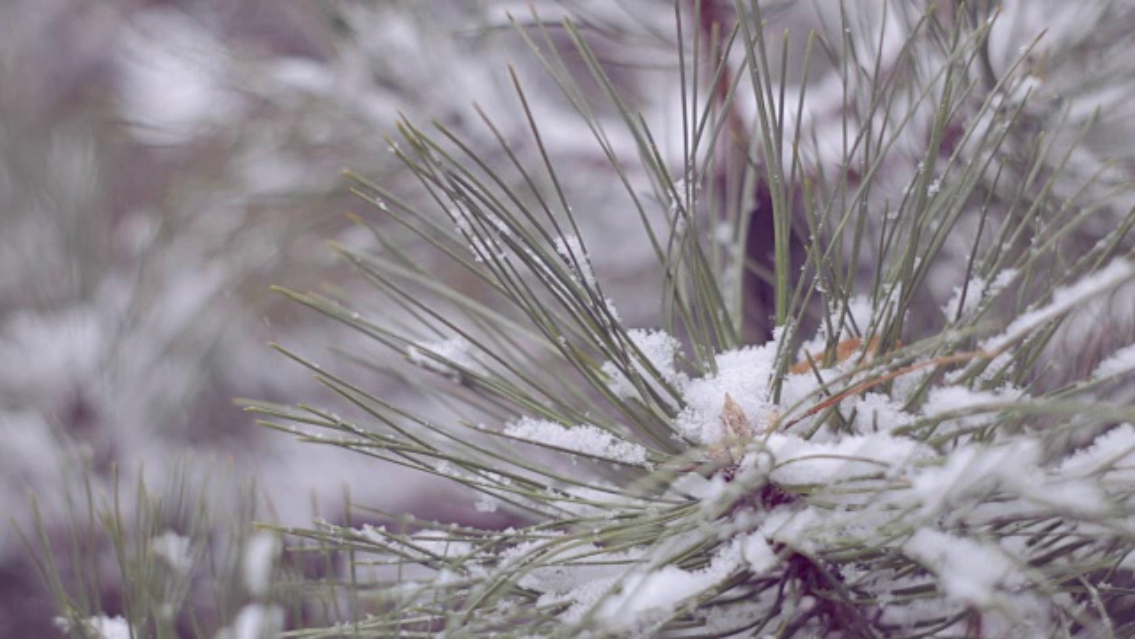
From the camera's viewpoint, the closer of the clump of snow located at (577, 439) and the white snow patch located at (965, 567) is the white snow patch.
The distance of the white snow patch located at (965, 567) from the clump of snow located at (577, 439) is about 4.4 inches.
At full length, the clump of snow located at (577, 439) measures close to 1.4 inches.
